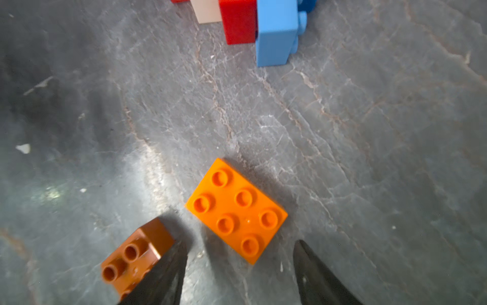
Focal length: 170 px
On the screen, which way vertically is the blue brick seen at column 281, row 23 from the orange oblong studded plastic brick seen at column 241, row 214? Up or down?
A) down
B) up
B

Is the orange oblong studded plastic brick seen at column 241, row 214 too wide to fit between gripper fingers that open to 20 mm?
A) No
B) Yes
B

